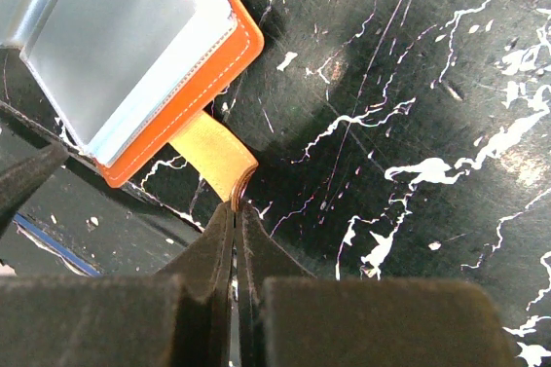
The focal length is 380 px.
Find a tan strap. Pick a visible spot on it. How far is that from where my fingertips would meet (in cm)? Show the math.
Where the fingertips would meet: at (236, 212), depth ≈ 14.9 cm
Tan strap: at (207, 145), depth ≈ 15.7 cm
Ahead = object depth − fingertip depth = 15.7 − 14.9 = 0.8 cm
Right of the fingertips ≈ -1.2 cm
Down from the fingertips ≈ -2.6 cm
Total distance = √(ahead² + right² + down²) = √(0.8² + (-1.2)² + (-2.6)²) = 3.0 cm
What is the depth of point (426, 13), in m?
0.114
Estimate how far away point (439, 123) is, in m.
0.123
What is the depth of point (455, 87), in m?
0.118
